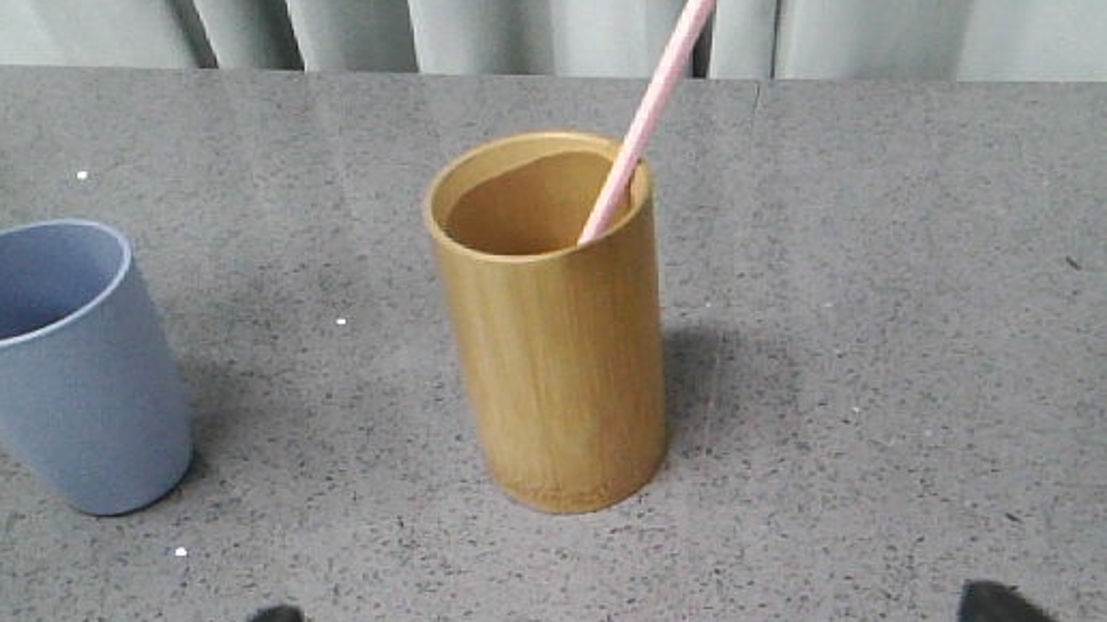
<question>Pushing the blue cup rightward: does that bring it nearer the image centre?
Options: no | yes</question>
<answer>yes</answer>
<question>Want the blue cup farther from the image centre? Push it from which side, left or right?
Options: right | left</question>
<answer>right</answer>
